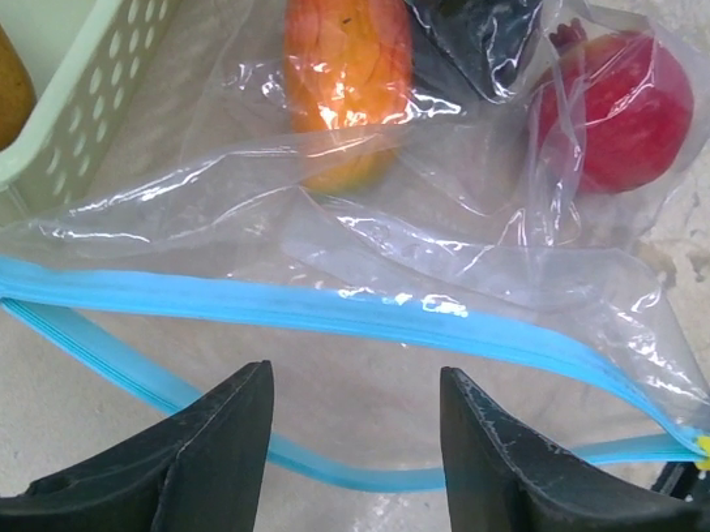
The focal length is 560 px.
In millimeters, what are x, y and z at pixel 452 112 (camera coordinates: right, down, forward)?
(44, -69, 255)

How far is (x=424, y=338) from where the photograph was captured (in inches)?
5.05

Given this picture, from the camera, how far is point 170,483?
0.253 feet

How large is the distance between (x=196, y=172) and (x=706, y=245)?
283 mm

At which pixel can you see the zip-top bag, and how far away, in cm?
(216, 205), 23.3 cm

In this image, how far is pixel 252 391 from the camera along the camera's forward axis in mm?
125

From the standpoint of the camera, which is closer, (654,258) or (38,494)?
(38,494)

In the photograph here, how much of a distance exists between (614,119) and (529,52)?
4.7 cm

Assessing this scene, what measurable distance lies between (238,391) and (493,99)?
18.9cm

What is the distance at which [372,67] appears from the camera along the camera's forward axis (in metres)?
0.220

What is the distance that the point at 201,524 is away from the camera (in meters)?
0.090

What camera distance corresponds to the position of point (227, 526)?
0.105m

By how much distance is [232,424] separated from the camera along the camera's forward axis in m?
0.108

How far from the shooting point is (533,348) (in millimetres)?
137

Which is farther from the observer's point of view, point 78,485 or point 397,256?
point 397,256

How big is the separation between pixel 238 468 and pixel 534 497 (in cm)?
6.6

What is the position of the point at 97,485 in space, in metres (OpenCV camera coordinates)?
(-0.033, 0.028, 0.072)

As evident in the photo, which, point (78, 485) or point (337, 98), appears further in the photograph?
point (337, 98)
